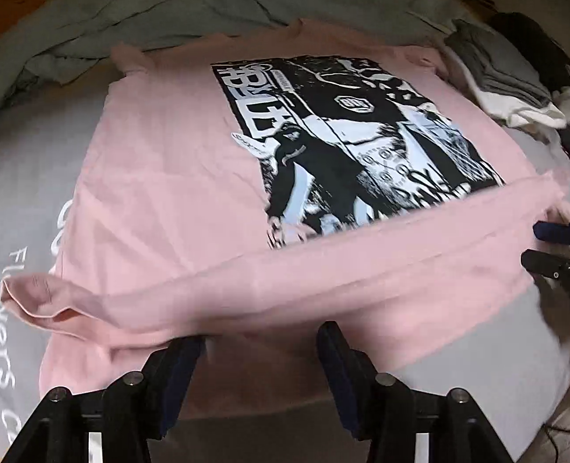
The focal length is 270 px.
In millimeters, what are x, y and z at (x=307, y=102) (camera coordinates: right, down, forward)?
(23, -121, 234)

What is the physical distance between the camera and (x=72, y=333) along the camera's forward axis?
90mm

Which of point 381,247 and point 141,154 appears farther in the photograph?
point 141,154

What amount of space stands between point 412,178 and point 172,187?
0.163 metres

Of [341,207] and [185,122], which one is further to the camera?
[185,122]

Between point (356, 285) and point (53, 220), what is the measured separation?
0.199m

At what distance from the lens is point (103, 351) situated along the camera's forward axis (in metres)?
0.093

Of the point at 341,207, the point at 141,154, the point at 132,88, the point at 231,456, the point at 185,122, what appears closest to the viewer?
the point at 231,456

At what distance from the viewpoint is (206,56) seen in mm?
323

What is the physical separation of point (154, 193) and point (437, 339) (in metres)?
0.182

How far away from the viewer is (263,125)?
0.667 ft

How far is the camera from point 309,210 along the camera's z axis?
15.4cm

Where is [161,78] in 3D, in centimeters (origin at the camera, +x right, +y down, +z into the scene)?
(-13.9, -18.7, 26.2)

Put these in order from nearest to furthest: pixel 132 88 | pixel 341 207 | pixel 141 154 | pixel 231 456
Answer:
1. pixel 231 456
2. pixel 341 207
3. pixel 141 154
4. pixel 132 88

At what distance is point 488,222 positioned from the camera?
0.154m

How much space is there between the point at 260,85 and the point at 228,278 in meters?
0.220

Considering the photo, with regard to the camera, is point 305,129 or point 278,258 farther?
point 305,129

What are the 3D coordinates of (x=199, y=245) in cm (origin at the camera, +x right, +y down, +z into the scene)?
(-4.4, 0.7, 13.6)

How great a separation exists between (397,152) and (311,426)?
193 millimetres

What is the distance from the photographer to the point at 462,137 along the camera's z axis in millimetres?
230

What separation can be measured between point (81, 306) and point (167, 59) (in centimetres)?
36.1

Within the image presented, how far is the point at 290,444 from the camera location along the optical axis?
8.5cm

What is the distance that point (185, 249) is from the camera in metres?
0.134
